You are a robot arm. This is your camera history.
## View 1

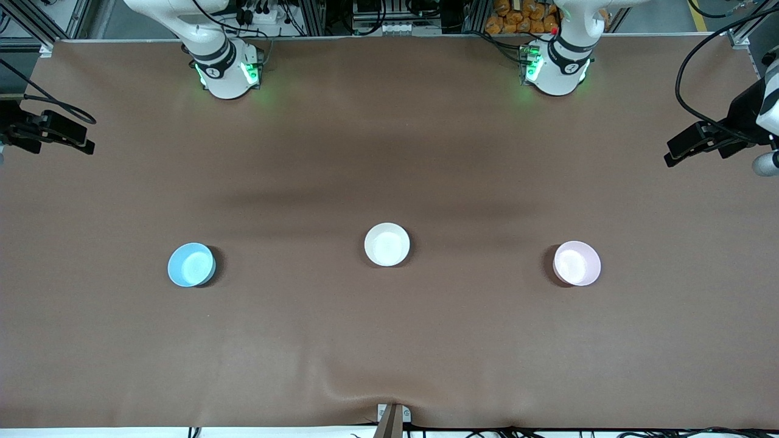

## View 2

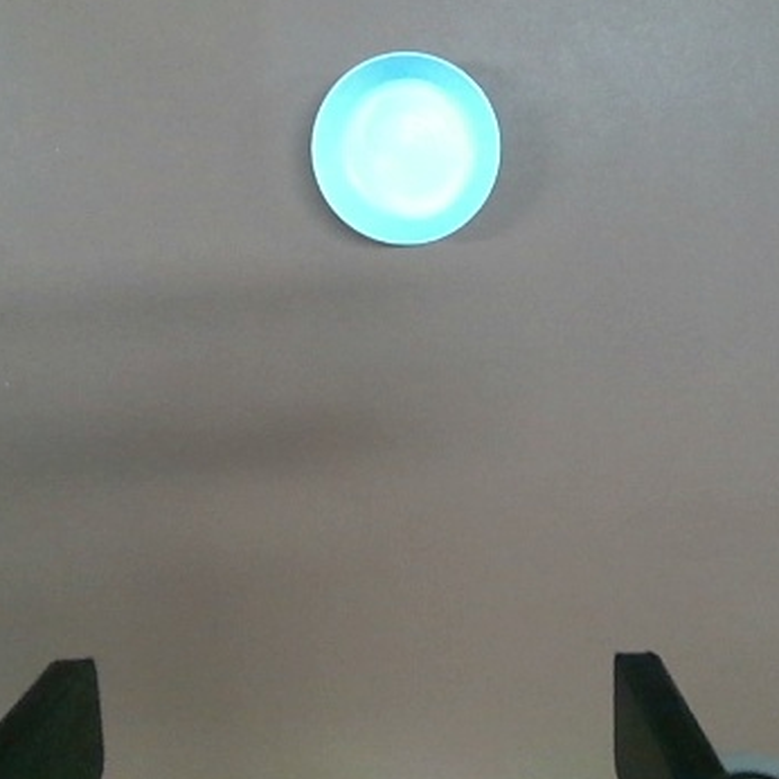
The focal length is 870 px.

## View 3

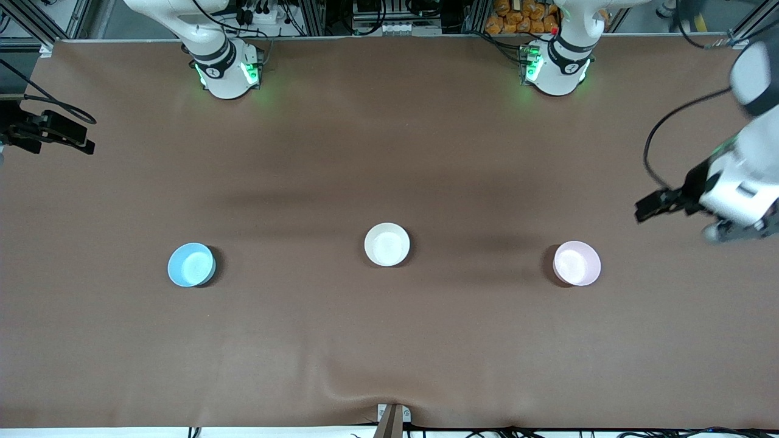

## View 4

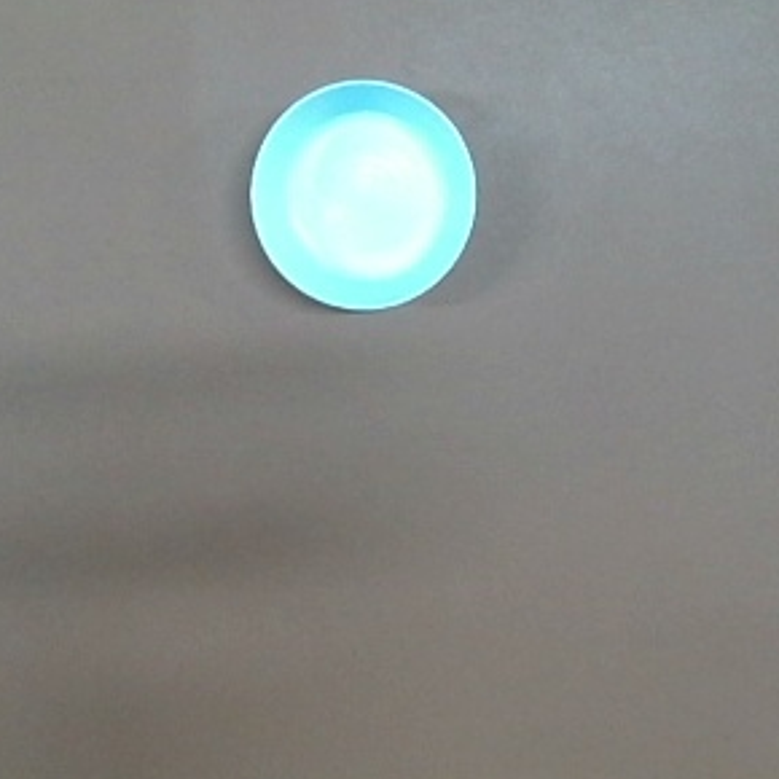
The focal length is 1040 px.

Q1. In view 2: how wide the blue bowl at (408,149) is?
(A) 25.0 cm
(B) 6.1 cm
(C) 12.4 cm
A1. (C)

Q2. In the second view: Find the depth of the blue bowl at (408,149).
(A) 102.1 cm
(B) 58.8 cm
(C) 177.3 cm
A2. (B)

